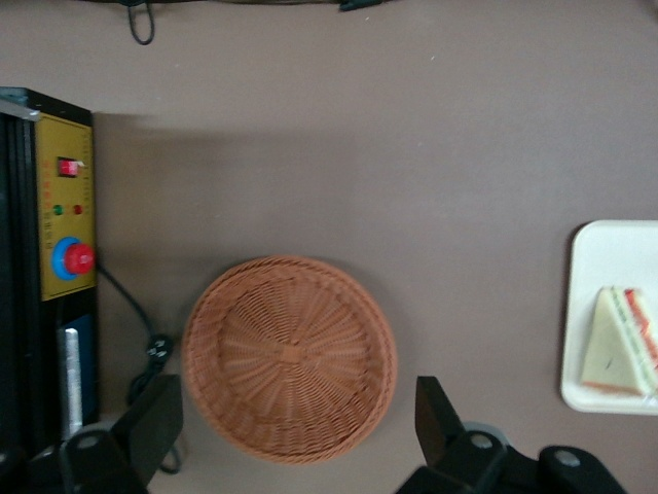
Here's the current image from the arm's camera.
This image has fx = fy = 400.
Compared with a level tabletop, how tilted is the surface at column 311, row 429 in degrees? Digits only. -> 42
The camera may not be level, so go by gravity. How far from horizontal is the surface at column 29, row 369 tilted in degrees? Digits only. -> 31
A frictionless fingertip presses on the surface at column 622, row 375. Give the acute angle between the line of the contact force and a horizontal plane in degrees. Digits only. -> 1
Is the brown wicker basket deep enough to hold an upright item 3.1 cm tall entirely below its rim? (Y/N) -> Y
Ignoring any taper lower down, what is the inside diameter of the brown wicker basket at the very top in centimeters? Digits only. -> 27.5
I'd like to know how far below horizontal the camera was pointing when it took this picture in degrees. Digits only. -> 82
